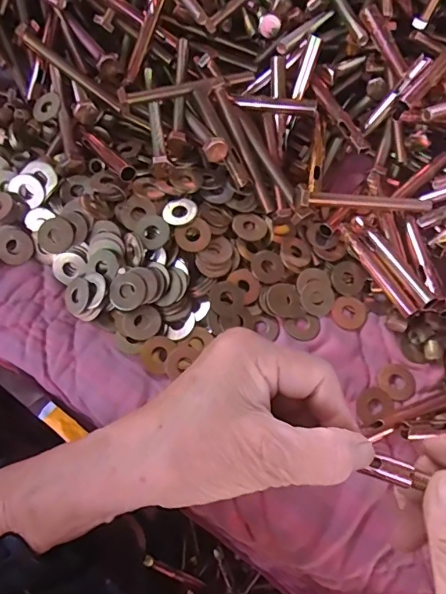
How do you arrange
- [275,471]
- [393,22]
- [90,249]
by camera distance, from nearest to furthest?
[275,471], [90,249], [393,22]

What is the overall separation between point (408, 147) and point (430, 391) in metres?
0.18

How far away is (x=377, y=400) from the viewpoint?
30.3cm

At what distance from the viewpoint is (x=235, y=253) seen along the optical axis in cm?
32.2

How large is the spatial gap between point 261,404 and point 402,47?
1.015ft

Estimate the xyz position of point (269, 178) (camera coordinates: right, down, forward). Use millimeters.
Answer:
(34, -88, 339)

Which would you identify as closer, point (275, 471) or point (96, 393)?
point (275, 471)

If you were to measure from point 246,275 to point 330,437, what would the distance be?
151 mm

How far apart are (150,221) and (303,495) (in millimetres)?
200

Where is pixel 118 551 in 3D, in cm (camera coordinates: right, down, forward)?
(-5.6, 13.7, 24.6)

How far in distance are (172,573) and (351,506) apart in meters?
0.40

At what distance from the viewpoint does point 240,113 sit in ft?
1.13

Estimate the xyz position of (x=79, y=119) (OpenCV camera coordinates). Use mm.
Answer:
(-110, -137, 351)

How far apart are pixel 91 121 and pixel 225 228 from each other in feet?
0.47

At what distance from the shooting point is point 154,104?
350 millimetres

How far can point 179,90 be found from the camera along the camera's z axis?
1.145 ft

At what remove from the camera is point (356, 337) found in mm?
320

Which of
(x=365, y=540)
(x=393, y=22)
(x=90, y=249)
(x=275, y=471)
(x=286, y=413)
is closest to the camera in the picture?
(x=275, y=471)

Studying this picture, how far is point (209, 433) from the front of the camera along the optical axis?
18.8 cm

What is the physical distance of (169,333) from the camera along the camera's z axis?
30.3 centimetres

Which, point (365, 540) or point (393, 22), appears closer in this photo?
point (365, 540)

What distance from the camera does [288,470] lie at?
0.18 metres

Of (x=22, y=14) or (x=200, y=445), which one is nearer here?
(x=200, y=445)
